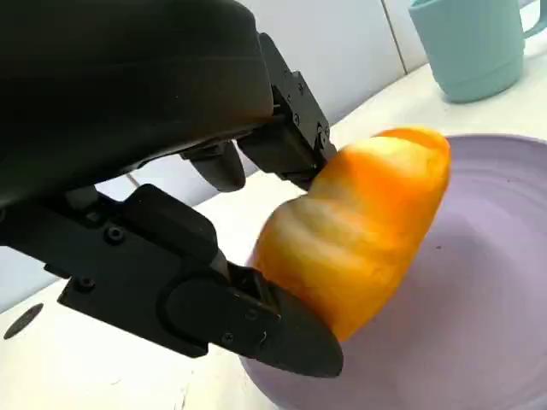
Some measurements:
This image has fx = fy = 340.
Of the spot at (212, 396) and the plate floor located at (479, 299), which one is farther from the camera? the spot at (212, 396)
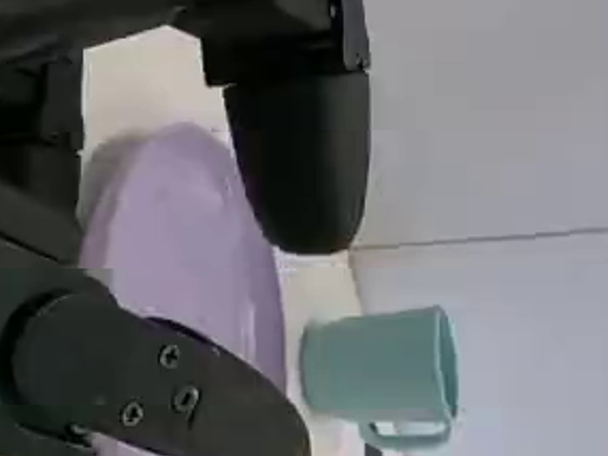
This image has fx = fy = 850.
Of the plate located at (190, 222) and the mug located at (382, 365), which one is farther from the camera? the mug
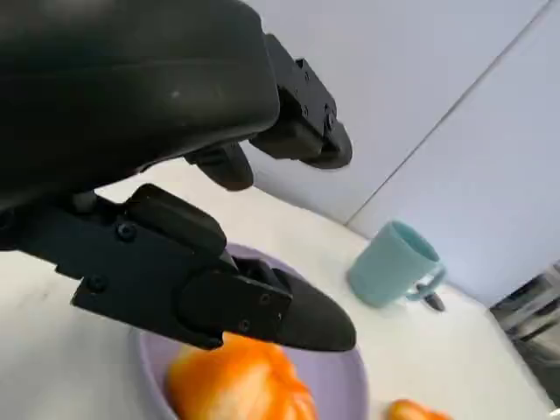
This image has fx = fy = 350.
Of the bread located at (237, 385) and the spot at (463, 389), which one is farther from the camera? the spot at (463, 389)
